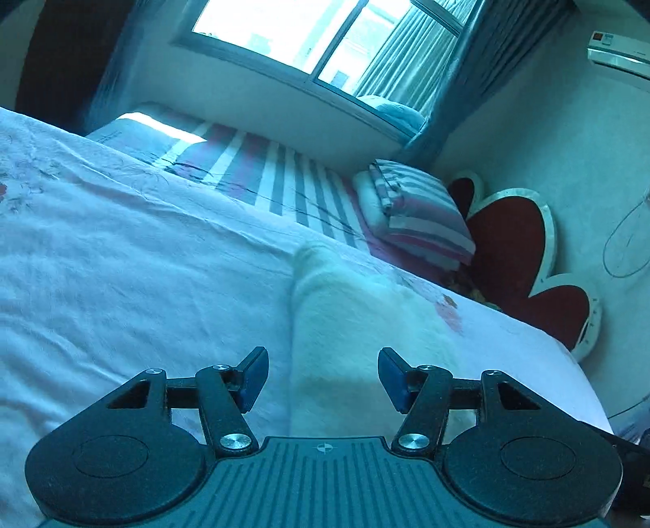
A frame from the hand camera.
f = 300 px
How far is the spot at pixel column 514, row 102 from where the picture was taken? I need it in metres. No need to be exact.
~1.57 metres

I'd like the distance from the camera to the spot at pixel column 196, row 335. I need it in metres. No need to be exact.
~0.21 metres

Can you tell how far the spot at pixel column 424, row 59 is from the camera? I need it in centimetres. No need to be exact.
~236 centimetres

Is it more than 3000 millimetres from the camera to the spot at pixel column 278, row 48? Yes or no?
No

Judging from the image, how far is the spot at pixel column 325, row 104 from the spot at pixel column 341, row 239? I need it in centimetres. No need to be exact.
~101 centimetres

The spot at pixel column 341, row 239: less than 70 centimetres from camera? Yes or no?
No

